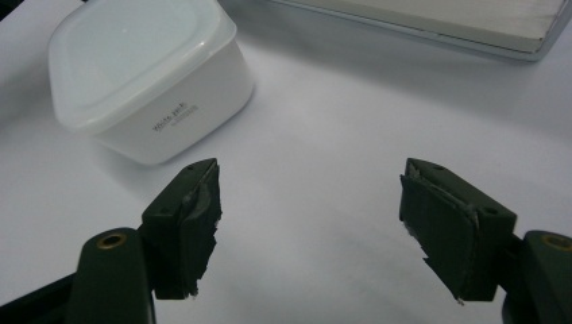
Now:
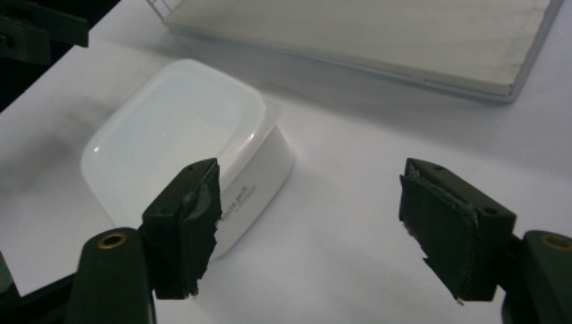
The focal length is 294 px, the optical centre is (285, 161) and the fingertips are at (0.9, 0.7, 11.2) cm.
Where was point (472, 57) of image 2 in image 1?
[496, 7]
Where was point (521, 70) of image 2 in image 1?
[554, 24]
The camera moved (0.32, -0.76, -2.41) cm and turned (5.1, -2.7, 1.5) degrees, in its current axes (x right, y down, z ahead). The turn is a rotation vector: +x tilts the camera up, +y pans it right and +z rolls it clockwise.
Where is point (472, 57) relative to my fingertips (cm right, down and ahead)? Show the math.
Same point in image 1: (496, 7)
Lens distortion: small
Without the rotation = (496, 7) rotated by (-5.1, 2.7, -1.5) degrees = (504, 29)
Disparity in x = 504 - 472 = 32 px
Pixels from centre = 504 - 285 = 219 px
Depth = (focal length * move right - pixels from centre * move ahead) / disparity = (294 * 0.32 - 219 * (-2.41)) / 32 = (94.08 - (-527.79)) / 32 = 621.87 / 32 = 19.4 cm
Right of the camera ≈ 12.5 cm
Down from the camera ≈ -6.9 cm
From the fingertips = (right, down, depth) - fingertips = (12.5, -6.9, 19.4) - (0.9, 0.7, 11.2) = (11.6, -7.6, 8.2) cm
Between the fingers? no
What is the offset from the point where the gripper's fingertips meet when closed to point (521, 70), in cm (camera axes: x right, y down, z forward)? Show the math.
Same point in image 1: (554, 24)
Lens distortion: small
Without the rotation = (554, 24) rotated by (-5.1, 2.7, -1.5) degrees = (566, 42)
Disparity in x = 566 - 521 = 45 px
Pixels from centre = 566 - 285 = 281 px
Depth = (focal length * move right - pixels from centre * move ahead) / disparity = (294 * 0.32 - 281 * (-2.41)) / 45 = (94.08 - (-677.21)) / 45 = 771.29 / 45 = 17.1 cm
Right of the camera ≈ 13.9 cm
Down from the camera ≈ -5.3 cm
From the fingertips = (right, down, depth) - fingertips = (13.9, -5.3, 17.1) - (0.9, 0.7, 11.2) = (13.0, -6.0, 5.9) cm
Between the fingers? no
